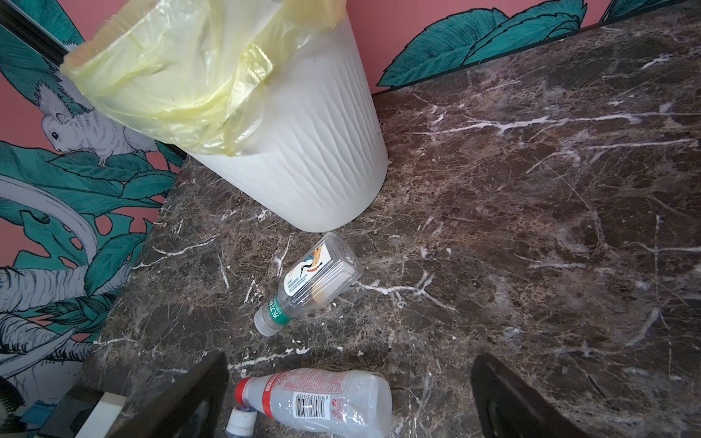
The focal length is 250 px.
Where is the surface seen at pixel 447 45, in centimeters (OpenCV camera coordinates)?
(18.2, -31.1, 44.7)

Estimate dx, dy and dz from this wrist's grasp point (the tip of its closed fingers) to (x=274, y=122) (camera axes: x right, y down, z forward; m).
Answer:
(-0.066, -0.140, 0.130)

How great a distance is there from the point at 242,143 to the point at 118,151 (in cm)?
69.1

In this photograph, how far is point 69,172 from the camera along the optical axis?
0.567m

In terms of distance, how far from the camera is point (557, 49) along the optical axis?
0.372 metres

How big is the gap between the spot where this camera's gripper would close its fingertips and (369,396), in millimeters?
170

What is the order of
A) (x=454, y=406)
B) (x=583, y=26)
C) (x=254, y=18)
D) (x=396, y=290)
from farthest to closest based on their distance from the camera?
(x=583, y=26)
(x=396, y=290)
(x=454, y=406)
(x=254, y=18)

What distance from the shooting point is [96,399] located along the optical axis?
22.1 centimetres

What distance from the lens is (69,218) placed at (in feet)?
1.837

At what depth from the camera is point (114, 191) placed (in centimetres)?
63.8

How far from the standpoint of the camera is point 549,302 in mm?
248

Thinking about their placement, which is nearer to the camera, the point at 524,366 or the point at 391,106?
the point at 524,366

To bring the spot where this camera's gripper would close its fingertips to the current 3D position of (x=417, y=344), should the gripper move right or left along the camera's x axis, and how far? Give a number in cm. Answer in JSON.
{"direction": "right", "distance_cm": 8.1}

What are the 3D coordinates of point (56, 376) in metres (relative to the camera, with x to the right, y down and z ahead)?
(-0.630, 0.301, 0.529)

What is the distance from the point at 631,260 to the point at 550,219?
0.072 metres

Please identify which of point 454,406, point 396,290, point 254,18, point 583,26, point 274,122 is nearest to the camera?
point 254,18

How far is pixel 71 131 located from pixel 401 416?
0.869 meters

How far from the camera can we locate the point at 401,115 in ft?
1.474

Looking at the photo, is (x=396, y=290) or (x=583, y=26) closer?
(x=396, y=290)

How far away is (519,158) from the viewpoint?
1.064 ft

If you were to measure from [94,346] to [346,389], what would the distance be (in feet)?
2.099

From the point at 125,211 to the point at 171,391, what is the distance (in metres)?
0.800

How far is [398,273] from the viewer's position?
0.326m

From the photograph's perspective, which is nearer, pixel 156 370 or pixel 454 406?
pixel 454 406

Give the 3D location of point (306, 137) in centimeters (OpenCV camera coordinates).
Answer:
(-4.2, -8.6, 25.3)

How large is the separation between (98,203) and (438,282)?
2.629 feet

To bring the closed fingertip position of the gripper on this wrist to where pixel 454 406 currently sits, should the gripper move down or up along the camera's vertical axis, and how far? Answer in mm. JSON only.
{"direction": "down", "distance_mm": 117}
